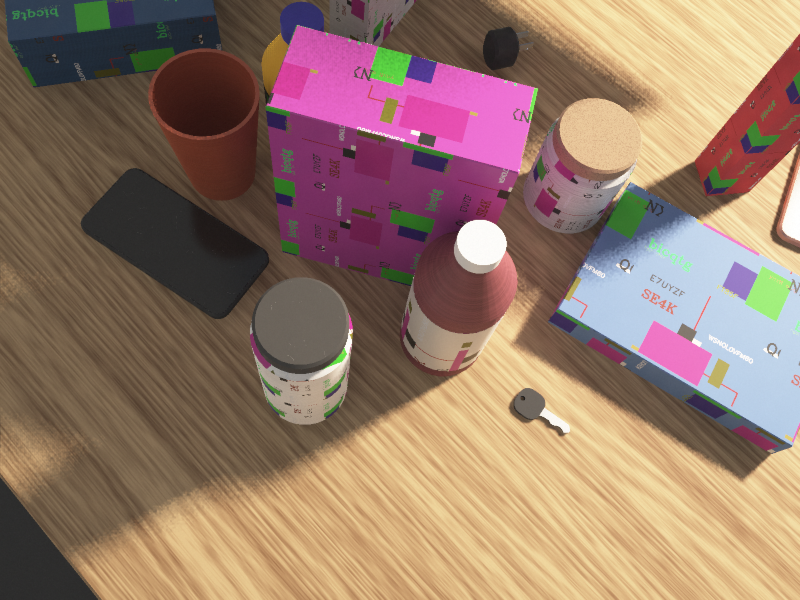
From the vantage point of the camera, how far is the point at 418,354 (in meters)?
0.603

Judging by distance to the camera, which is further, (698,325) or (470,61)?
(470,61)

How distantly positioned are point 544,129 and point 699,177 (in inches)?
5.75

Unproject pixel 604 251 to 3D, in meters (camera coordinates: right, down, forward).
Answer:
(0.166, -0.039, 0.648)

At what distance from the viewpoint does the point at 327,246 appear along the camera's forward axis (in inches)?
24.53

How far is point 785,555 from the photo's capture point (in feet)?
1.978

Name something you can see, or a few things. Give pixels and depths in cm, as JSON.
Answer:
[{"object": "cup", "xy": [209, 109], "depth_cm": 64.2}, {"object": "jar", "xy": [302, 349], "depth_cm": 47.2}]

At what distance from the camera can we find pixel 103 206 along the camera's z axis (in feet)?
2.124

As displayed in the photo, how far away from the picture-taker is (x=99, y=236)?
0.638 meters

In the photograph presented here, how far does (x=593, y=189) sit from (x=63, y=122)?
447mm

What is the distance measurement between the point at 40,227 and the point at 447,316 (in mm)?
354

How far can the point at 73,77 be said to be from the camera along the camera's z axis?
0.690 meters

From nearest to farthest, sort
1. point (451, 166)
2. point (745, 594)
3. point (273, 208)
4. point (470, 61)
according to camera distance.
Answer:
point (451, 166), point (745, 594), point (273, 208), point (470, 61)

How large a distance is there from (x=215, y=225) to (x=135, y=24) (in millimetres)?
177

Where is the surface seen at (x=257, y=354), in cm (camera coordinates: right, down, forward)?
(-8.7, 3.3, 48.8)

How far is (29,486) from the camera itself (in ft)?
1.878

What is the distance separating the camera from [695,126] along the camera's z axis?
29.08 inches

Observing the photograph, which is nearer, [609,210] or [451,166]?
[451,166]
